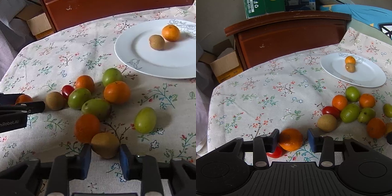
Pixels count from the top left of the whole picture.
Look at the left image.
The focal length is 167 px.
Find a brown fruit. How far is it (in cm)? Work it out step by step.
Position in the image: (105, 144)
Opposite edges: (98, 154), (114, 134)
Size in pixels = √((114 − 98)² + (154 − 134)²) = 26 px
Actual size ≈ 2.3 cm
Depth = focal length × actual size / size in pixels = 167 × 2.3 / 26 = 14.8 cm
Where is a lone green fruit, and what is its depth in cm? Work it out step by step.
Position in the image: (145, 120)
Opposite edges: (139, 133), (152, 108)
Size in pixels = √((152 − 139)² + (133 − 108)²) = 28 px
Actual size ≈ 3.0 cm
Depth = focal length × actual size / size in pixels = 167 × 3.0 / 28 = 17.9 cm
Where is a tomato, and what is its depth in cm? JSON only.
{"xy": [67, 91], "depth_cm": 24.1}
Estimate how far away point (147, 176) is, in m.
0.07
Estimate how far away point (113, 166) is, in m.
0.16
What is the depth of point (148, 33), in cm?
31.0
